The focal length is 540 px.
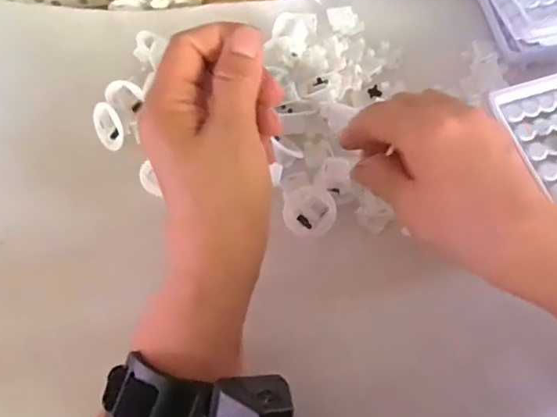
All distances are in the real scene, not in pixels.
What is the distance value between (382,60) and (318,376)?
0.24 metres

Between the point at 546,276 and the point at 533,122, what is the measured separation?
142mm

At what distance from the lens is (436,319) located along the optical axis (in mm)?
323

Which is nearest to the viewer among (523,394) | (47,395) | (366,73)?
(523,394)

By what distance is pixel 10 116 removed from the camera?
1.291 feet

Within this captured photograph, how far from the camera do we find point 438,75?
405 mm

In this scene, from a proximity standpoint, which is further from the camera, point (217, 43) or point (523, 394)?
point (523, 394)

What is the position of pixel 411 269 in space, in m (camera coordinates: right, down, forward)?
(0.082, 0.037, 0.330)

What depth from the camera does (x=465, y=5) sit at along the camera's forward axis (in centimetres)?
43.7

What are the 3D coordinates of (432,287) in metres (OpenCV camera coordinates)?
(0.094, 0.048, 0.326)

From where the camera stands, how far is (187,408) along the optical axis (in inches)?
9.83

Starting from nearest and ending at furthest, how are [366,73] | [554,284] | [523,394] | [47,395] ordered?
[554,284], [523,394], [47,395], [366,73]

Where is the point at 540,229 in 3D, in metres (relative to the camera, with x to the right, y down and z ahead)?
(0.119, 0.010, 0.239)

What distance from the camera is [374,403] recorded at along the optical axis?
31.6cm

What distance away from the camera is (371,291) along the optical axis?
332mm

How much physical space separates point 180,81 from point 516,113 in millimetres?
217

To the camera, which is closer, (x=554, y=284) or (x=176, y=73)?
(x=554, y=284)

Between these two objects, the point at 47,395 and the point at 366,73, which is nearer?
the point at 47,395

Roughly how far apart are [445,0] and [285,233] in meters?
0.25

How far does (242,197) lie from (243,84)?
0.05m

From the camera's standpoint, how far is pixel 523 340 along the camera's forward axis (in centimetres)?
30.4

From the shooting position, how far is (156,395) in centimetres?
24.7

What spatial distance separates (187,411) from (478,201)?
6.51 inches
